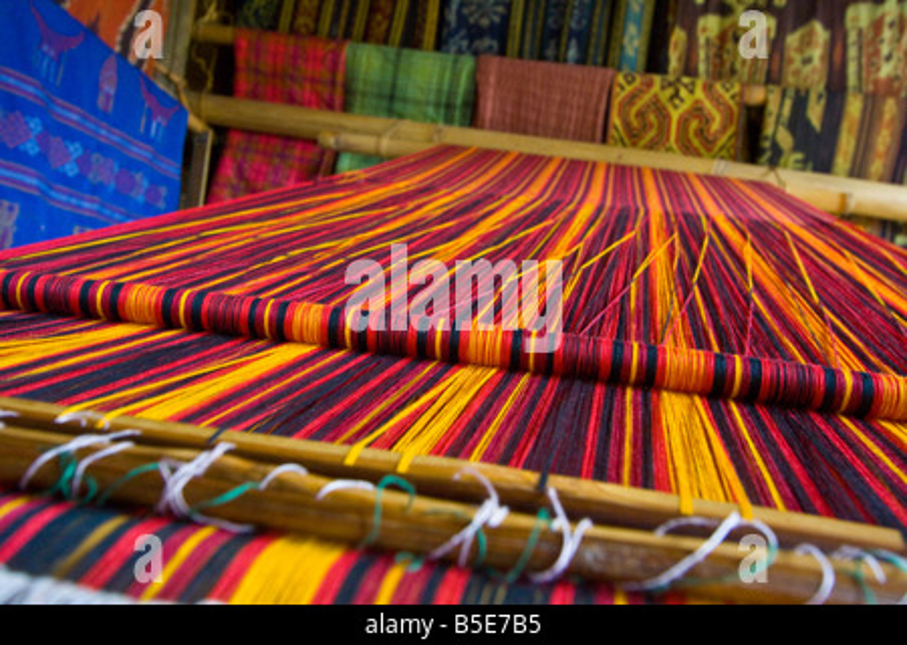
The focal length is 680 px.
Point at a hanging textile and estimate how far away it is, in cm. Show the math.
Position in the image: (279, 85)
Edge pixels: (248, 194), (305, 39)
Apparent size = sqrt((305 - 248)**2 + (194 - 39)**2) = 165 px
Actual size ~ 33.7 cm
Depth = focal length * actual size / apparent size = 680 * 33.7 / 165 = 138.9 cm
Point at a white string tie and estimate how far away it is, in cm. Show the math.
Position in the image: (71, 450)
Edge pixels: (19, 482), (134, 430)
Apparent size = sqrt((134 - 19)**2 + (482 - 430)**2) = 126 px
Actual size ~ 7.6 cm
Depth = focal length * actual size / apparent size = 680 * 7.6 / 126 = 41.0 cm
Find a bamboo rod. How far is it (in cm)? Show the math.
Position in the image: (228, 39)
Edge pixels: (192, 31), (764, 95)
Apparent size = sqrt((764 - 192)**2 + (95 - 31)**2) = 576 px
Actual size ~ 119.8 cm
Depth = focal length * actual size / apparent size = 680 * 119.8 / 576 = 141.4 cm
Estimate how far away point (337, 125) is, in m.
1.35
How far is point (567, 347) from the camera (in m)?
0.55
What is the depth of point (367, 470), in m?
0.41
